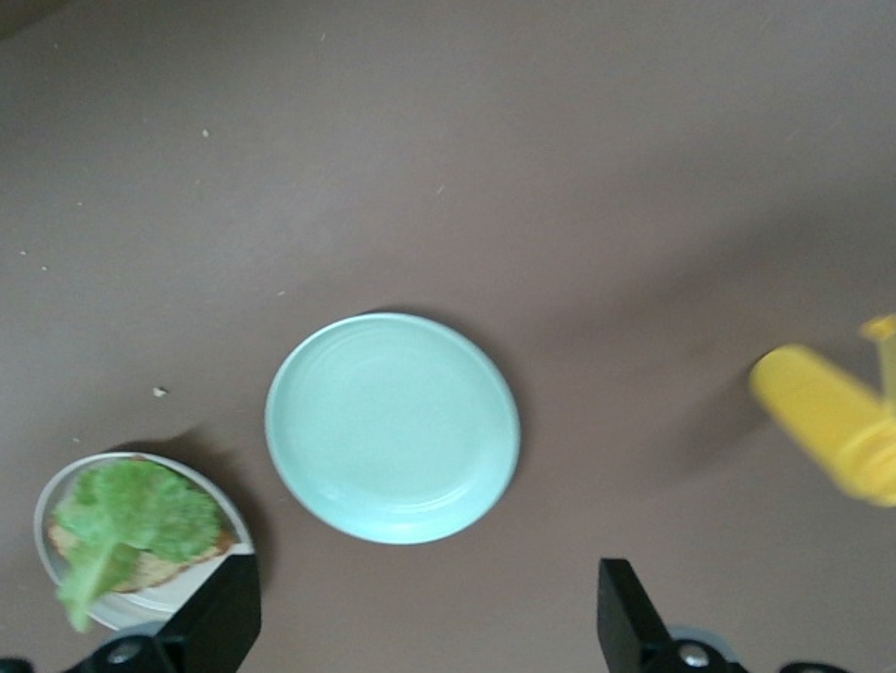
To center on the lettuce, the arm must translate left.
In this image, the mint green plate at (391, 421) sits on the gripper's left.
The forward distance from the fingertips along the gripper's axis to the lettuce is 0.287m.
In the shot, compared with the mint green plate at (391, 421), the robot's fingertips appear lower.
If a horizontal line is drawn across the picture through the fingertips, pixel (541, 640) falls below it.
